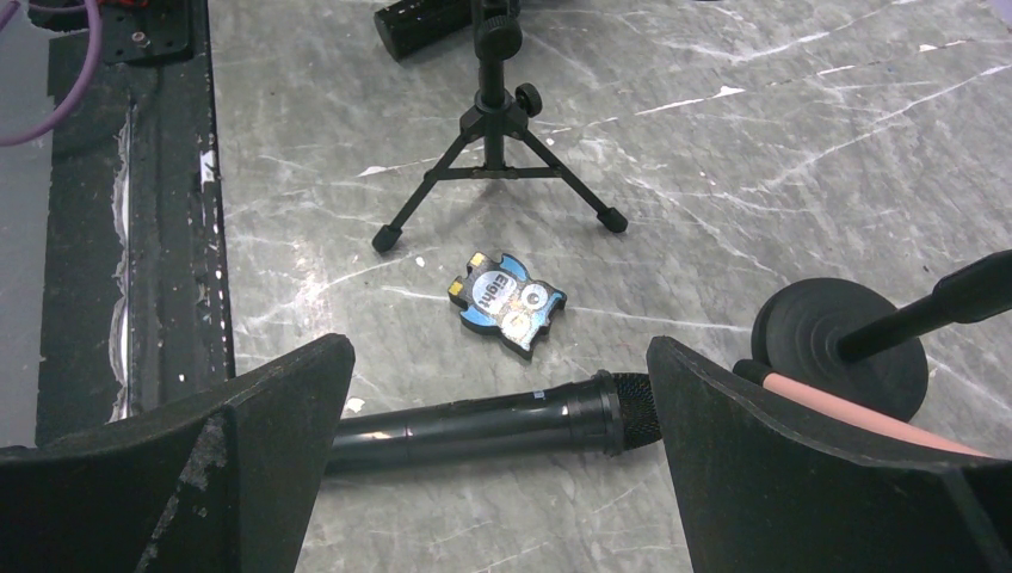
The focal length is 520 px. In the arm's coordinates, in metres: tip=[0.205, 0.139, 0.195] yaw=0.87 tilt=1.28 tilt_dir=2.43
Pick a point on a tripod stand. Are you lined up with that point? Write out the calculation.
Tripod stand: pixel (500, 112)
Going straight down, the gripper lands at: (501, 426)
Error right in the image ≈ -0.001 m
Error up in the image ≈ 0.180 m
Image right, in the arm's axes = (cos(yaw), sin(yaw)) = (cos(0.87), sin(0.87)) = (0.645, 0.764)
Image up, in the arm's axes = (-sin(yaw), cos(yaw)) = (-0.764, 0.645)
Move = error right · image right + error up · image up = -0.001 · (0.645, 0.764) + 0.180 · (-0.764, 0.645) = (-0.138, 0.115) m
Goal = tip + move = (0.205, 0.139) + (-0.138, 0.115) = (0.067, 0.254) m
Length of the move = √((-0.138)² + 0.115²) = 0.180 m
Lined up (within 0.02 m)? 0.180 ≥ 0.02, so no
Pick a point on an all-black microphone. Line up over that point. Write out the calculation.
All-black microphone: pixel (592, 414)
Going straight down, the gripper lands at: (501, 426)
Error right in the image ≈ 0.052 m
Error up in the image ≈ 0.006 m
Image right, in the arm's axes = (cos(yaw), sin(yaw)) = (cos(0.87), sin(0.87)) = (0.645, 0.764)
Image up, in the arm's axes = (-sin(yaw), cos(yaw)) = (-0.764, 0.645)
Move = error right · image right + error up · image up = 0.052 · (0.645, 0.764) + 0.006 · (-0.764, 0.645) = (0.029, 0.044) m
Goal = tip + move = (0.205, 0.139) + (0.029, 0.044) = (0.234, 0.183) m
Length of the move = √(0.029² + 0.044²) = 0.053 m
Lined up already (within 0.02 m)? 0.053 ≥ 0.02, so no
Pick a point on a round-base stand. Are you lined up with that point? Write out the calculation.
Round-base stand: pixel (820, 309)
Going straight down, the gripper lands at: (501, 426)
Error right in the image ≈ 0.213 m
Error up in the image ≈ 0.079 m
Image right, in the arm's axes = (cos(yaw), sin(yaw)) = (cos(0.87), sin(0.87)) = (0.645, 0.764)
Image up, in the arm's axes = (-sin(yaw), cos(yaw)) = (-0.764, 0.645)
Move = error right · image right + error up · image up = 0.213 · (0.645, 0.764) + 0.079 · (-0.764, 0.645) = (0.077, 0.214) m
Goal = tip + move = (0.205, 0.139) + (0.077, 0.214) = (0.282, 0.353) m
Length of the move = √(0.077² + 0.214²) = 0.227 m
Lined up (within 0.02 m)? 0.227 ≥ 0.02, so no
